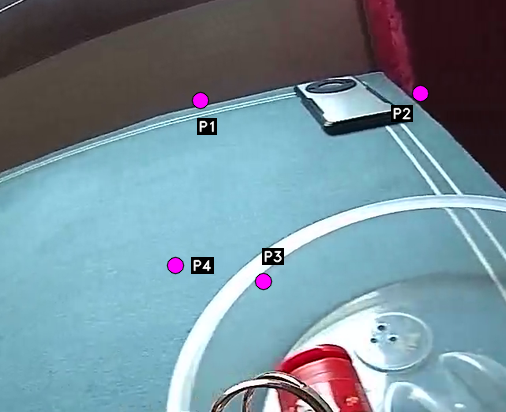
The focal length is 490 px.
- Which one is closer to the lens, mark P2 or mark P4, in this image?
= mark P4
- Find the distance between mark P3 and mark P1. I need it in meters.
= 0.59
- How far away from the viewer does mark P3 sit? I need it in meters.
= 0.23
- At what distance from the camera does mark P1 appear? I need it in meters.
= 0.77
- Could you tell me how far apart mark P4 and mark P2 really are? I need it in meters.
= 0.34
